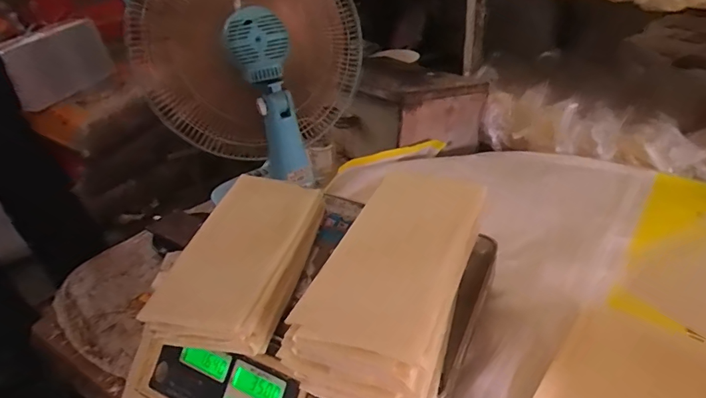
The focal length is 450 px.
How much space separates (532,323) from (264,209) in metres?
0.355

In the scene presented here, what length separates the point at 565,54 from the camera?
1.173 meters

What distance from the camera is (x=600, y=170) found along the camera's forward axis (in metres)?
0.818

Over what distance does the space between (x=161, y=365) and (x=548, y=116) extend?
0.812m

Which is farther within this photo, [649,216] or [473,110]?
[473,110]

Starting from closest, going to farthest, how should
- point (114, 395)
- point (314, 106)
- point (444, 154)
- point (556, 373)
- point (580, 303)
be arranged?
point (556, 373) → point (580, 303) → point (114, 395) → point (314, 106) → point (444, 154)

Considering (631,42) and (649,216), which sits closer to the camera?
(649,216)

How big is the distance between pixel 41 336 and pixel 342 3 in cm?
78.0

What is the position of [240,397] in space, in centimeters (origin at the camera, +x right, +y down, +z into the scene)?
(-11.8, 20.8, 46.6)

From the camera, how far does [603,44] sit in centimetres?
114.2

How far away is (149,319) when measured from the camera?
442mm

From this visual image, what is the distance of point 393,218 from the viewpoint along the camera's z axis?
1.570 feet

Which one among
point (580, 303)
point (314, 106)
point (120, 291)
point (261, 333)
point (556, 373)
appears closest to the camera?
point (261, 333)

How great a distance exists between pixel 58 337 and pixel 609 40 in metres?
1.357

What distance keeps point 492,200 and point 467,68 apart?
1.477 feet

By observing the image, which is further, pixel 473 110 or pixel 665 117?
pixel 473 110

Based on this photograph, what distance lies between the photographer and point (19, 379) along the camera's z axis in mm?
952

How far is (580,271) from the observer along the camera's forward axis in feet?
1.995

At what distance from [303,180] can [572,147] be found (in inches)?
21.04

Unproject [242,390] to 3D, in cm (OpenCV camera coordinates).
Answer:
(-11.6, 20.1, 46.9)

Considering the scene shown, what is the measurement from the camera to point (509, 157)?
927mm

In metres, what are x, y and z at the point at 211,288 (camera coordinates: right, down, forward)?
(-0.146, 0.092, 0.459)

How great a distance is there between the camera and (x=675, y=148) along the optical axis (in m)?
0.785
